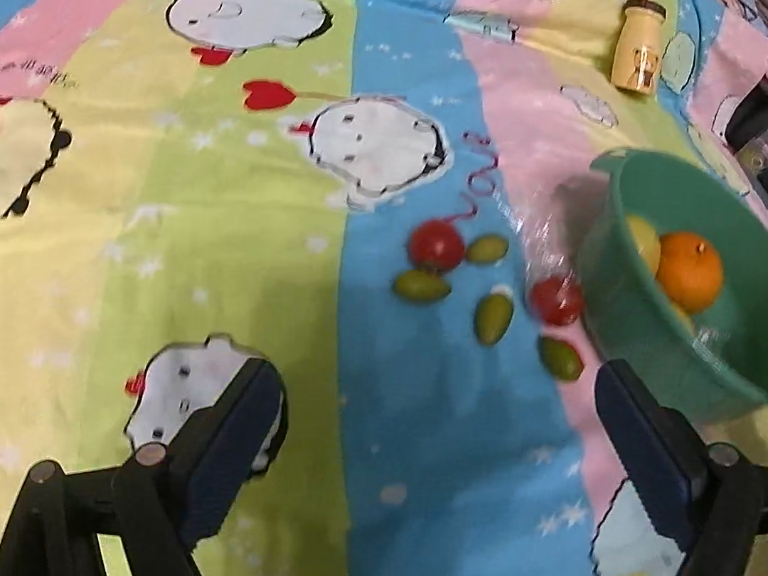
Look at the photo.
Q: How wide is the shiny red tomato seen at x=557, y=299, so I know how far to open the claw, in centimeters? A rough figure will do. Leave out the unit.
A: 3
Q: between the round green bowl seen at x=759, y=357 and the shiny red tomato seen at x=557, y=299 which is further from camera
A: round green bowl
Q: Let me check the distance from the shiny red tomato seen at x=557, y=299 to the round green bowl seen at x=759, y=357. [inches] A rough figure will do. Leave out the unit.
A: 8
